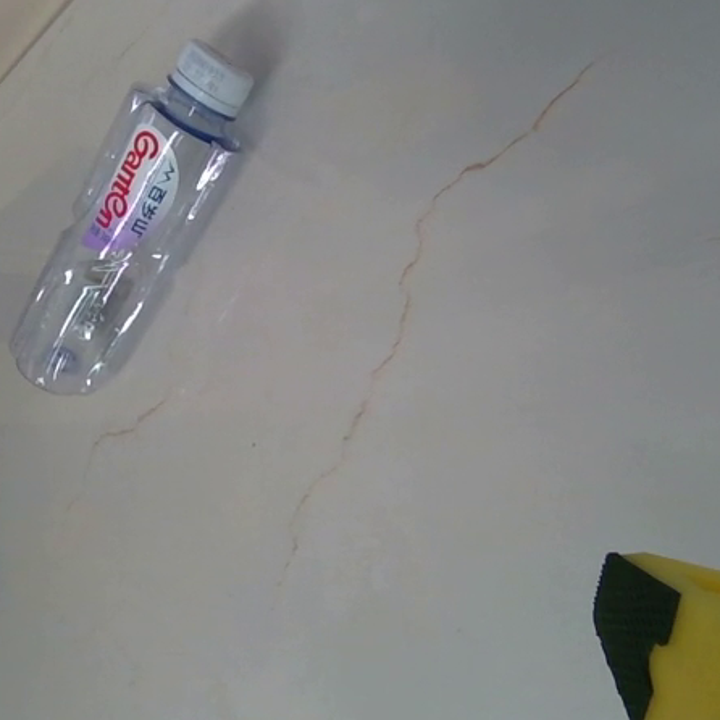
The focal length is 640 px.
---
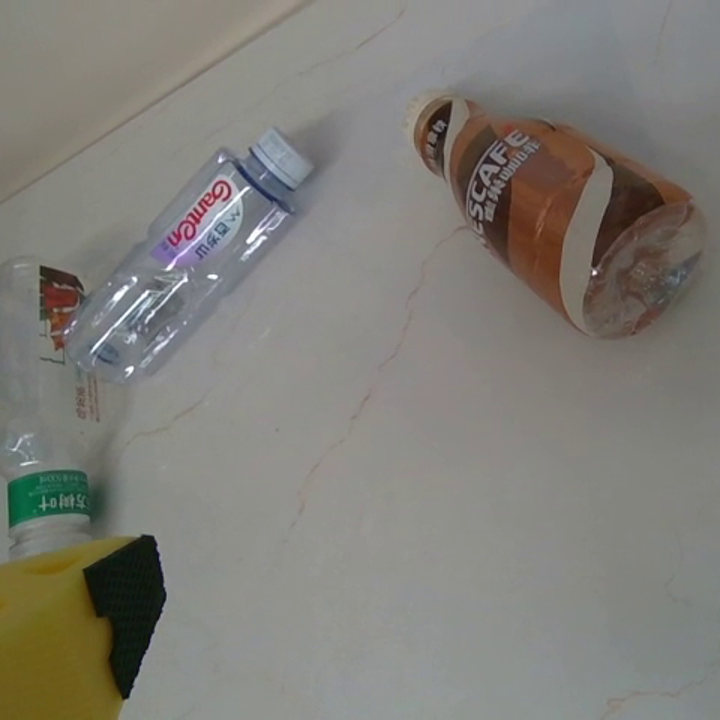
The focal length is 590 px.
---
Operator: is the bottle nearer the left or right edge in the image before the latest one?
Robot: left
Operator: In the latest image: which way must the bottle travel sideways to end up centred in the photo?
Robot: left
